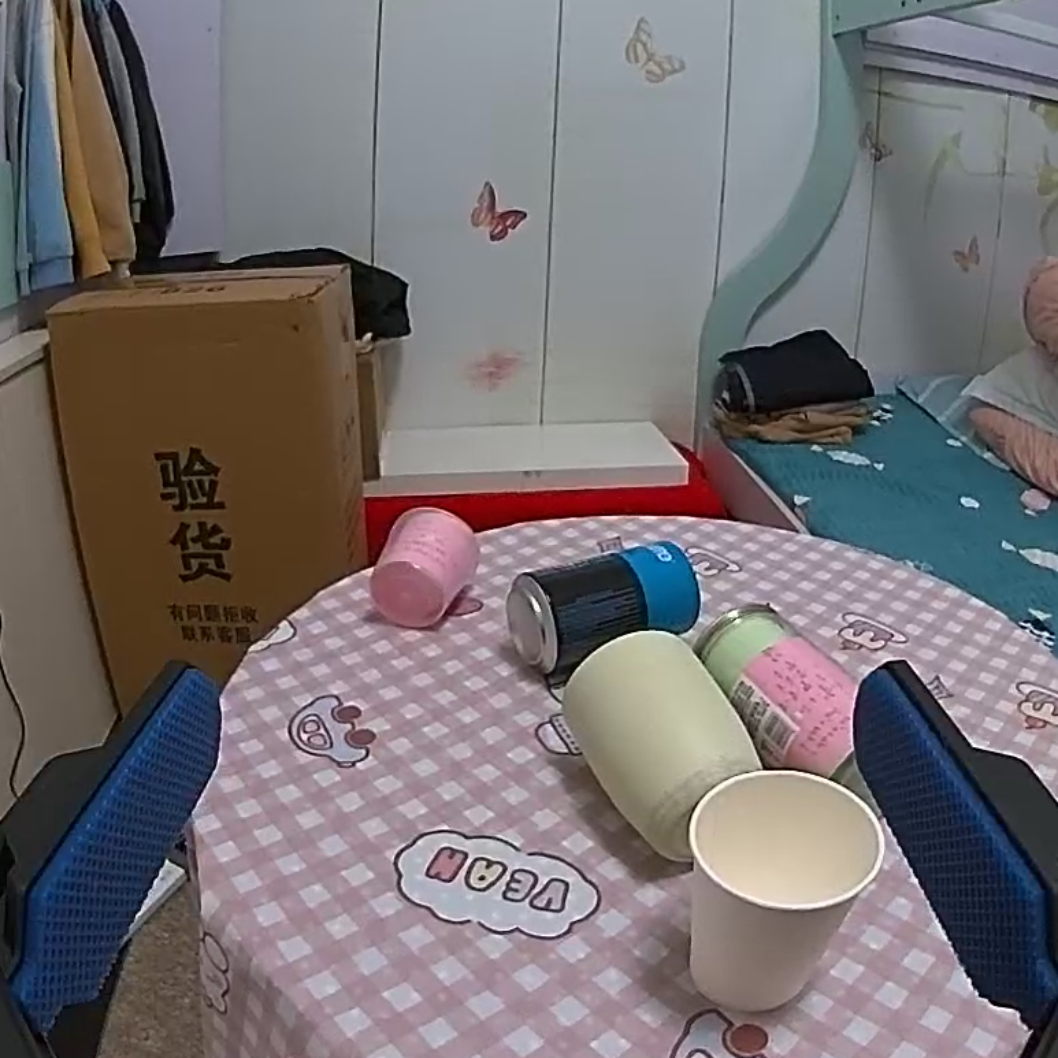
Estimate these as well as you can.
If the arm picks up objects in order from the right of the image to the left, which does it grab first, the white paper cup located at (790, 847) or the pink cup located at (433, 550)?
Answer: the white paper cup
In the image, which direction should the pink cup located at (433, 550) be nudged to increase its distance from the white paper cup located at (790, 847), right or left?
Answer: left
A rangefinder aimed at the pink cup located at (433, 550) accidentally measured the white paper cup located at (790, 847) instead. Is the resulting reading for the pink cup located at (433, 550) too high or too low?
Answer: too low
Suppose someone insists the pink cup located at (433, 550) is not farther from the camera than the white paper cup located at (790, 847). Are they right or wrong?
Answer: wrong
